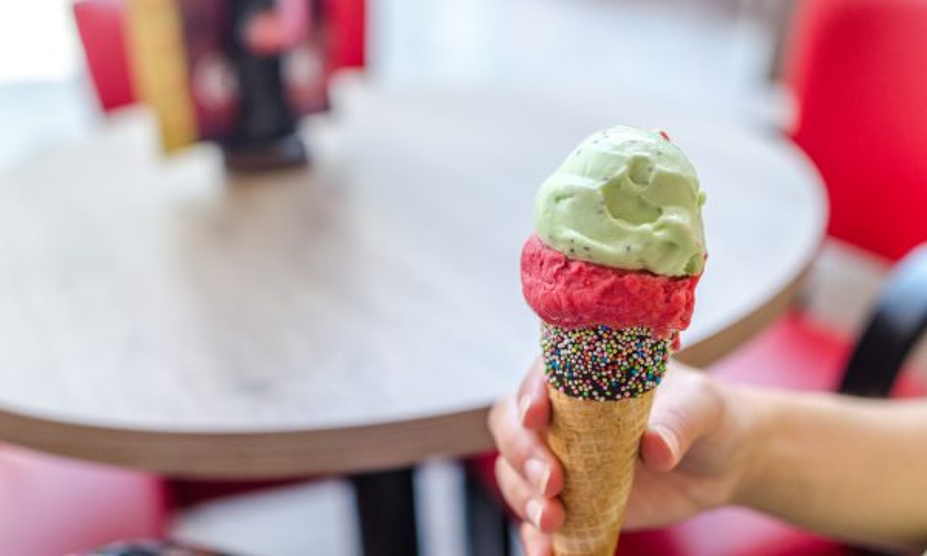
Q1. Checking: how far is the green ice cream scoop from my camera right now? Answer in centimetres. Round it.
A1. The green ice cream scoop sits about 48 cm away.

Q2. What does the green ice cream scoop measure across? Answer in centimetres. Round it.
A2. About 6 cm across.

